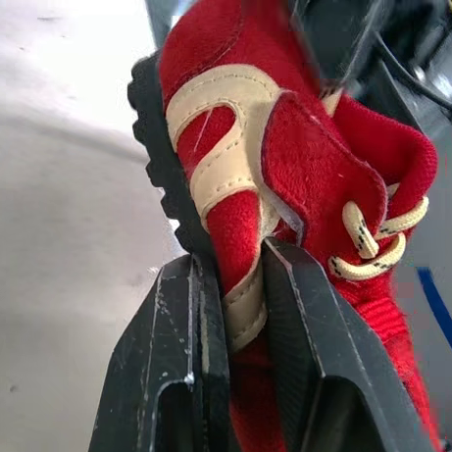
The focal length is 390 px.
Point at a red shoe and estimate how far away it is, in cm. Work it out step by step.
Pixel: (336, 185)
Opposite edges: (214, 249), (426, 202)
Span in the image = sqrt((426 - 214)^2 + (249 - 202)^2) = 217 px
Physical span ≈ 5.1 cm
Depth = focal length * physical span / span in the image = 390 * 5.1 / 217 = 9.2 cm
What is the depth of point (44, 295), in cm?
19.7
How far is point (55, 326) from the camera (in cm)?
19.1
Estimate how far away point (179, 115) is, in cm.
9.7
